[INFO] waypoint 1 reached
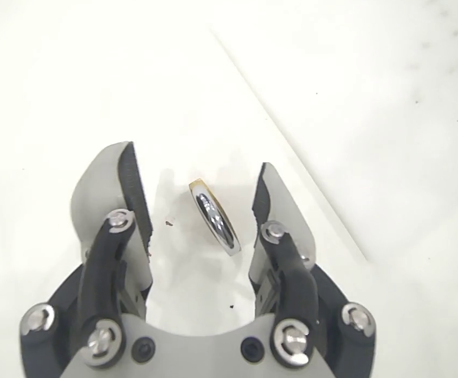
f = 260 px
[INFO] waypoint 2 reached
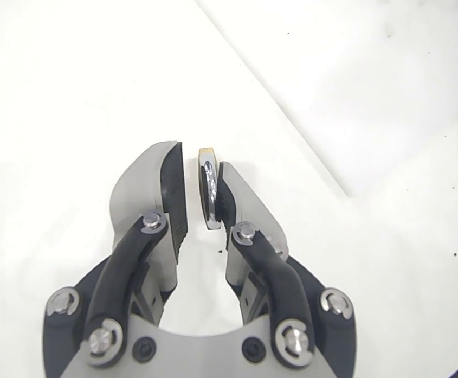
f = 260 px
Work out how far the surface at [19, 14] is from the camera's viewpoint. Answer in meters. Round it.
0.15 metres
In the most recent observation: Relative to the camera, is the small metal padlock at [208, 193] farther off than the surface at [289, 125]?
no
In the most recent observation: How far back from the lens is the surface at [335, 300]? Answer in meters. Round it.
0.08 metres
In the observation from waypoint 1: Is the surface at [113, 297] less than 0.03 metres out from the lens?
no
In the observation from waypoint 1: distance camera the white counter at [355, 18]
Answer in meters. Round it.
0.18 metres
